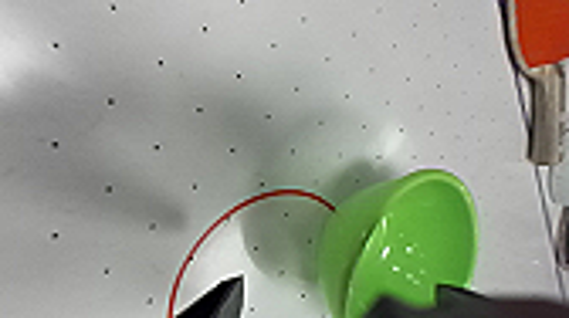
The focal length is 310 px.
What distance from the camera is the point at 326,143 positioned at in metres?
0.19

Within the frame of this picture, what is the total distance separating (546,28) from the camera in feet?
1.00

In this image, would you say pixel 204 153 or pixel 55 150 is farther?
pixel 204 153

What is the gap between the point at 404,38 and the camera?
0.21m

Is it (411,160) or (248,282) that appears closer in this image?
(248,282)

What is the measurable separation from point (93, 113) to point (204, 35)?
59 millimetres

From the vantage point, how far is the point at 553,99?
31.1 centimetres

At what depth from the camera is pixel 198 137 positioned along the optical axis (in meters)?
0.15

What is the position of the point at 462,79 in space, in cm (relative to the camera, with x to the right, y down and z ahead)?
(14.9, -6.7, 25.7)

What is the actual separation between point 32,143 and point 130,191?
39mm

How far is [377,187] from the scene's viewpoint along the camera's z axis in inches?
6.48

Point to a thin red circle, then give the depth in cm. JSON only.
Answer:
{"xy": [248, 224], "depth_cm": 17.0}

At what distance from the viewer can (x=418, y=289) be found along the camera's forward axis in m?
0.20

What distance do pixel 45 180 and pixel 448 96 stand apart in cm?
26.8

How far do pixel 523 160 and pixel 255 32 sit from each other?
34.0 cm

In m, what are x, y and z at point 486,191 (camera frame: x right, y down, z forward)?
(0.199, 0.032, 0.304)

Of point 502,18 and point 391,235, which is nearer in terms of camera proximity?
point 391,235

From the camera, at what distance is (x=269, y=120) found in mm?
167
